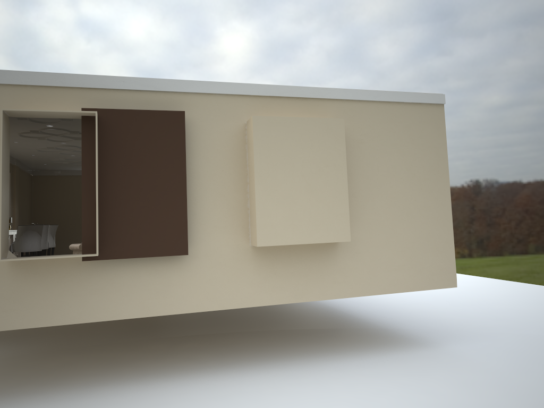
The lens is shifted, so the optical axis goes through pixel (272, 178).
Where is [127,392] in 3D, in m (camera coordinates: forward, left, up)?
(4.62, 1.42, -2.10)

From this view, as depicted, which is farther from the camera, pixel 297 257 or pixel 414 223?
pixel 414 223

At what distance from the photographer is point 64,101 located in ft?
15.2

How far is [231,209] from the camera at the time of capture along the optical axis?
198 inches

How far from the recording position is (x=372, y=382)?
15.1ft

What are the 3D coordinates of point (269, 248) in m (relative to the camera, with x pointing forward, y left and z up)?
(5.12, 0.03, -0.76)

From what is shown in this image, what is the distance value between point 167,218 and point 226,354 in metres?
2.15

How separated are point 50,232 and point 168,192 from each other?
4856 mm

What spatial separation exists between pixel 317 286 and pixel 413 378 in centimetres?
132

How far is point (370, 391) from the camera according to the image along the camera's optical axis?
4.40 meters

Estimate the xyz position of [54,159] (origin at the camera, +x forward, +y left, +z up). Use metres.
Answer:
(10.23, 4.72, 0.43)

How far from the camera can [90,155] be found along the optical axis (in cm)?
455

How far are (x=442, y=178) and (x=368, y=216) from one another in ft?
3.75

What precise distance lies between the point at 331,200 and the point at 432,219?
1501mm

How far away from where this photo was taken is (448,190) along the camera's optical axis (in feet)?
19.2

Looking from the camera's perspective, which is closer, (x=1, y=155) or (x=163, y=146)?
(x=1, y=155)

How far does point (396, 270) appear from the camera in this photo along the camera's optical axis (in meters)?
5.54

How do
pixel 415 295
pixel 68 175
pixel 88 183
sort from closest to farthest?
1. pixel 88 183
2. pixel 415 295
3. pixel 68 175

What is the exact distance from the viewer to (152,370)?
17.3 ft

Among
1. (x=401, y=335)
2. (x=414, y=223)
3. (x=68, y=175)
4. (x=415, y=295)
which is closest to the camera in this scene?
(x=414, y=223)

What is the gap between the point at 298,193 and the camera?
16.3ft

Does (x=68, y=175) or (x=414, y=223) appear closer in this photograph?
(x=414, y=223)

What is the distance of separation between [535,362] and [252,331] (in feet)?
12.1
